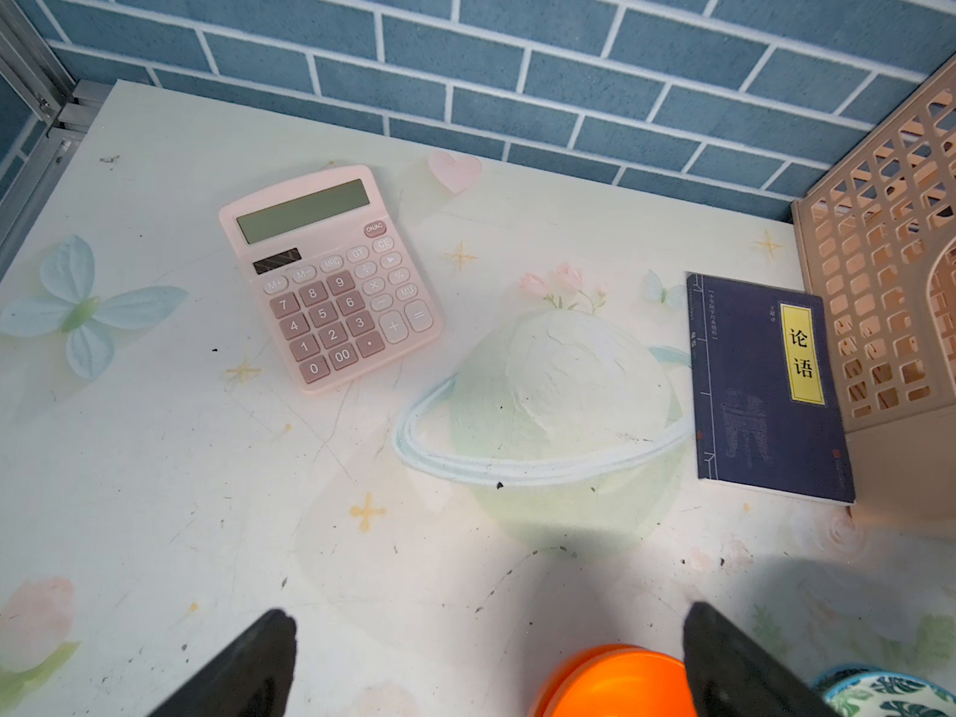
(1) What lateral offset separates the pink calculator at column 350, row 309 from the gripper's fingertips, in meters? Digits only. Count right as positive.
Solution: -0.102
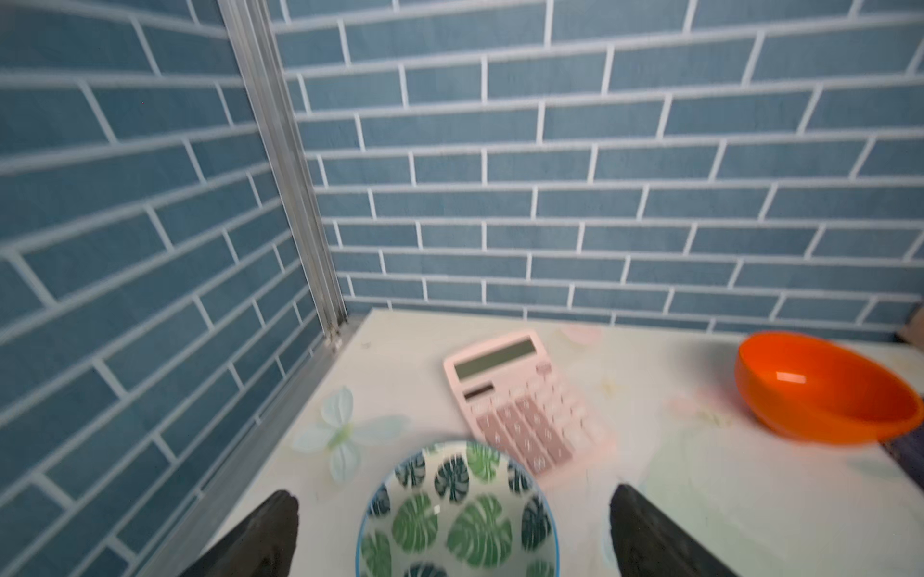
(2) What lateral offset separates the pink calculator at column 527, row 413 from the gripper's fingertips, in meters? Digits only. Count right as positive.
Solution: 0.072
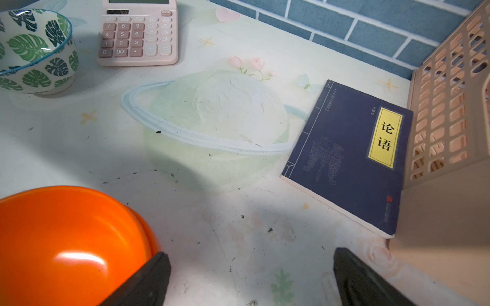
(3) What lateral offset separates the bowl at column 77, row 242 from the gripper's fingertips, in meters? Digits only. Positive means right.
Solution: -0.127
